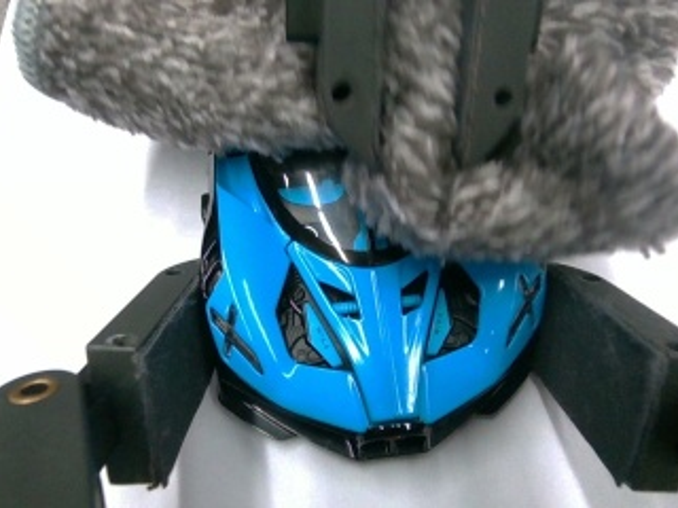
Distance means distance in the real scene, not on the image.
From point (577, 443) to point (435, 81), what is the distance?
80mm

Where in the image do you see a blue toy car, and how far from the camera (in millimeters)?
[357,318], 76 millimeters

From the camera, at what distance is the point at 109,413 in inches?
2.39

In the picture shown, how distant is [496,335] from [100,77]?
8.7 centimetres

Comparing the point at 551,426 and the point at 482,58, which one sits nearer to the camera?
the point at 482,58

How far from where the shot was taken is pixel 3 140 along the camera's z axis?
13.7 centimetres

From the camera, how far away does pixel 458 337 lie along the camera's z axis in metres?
0.085

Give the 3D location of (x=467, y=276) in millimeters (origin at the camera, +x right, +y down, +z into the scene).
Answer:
(23, 4, 83)

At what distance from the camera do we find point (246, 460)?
3.72 inches

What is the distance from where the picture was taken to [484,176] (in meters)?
0.075

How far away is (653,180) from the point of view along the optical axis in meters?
0.069

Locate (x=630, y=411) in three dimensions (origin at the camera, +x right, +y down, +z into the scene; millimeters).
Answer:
(41, 22, 65)

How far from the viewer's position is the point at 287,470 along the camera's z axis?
3.68 inches

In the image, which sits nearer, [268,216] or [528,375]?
[268,216]

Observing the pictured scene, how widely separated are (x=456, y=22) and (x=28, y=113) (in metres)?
0.139

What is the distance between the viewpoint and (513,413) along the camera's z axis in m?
0.100

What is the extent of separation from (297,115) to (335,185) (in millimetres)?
14
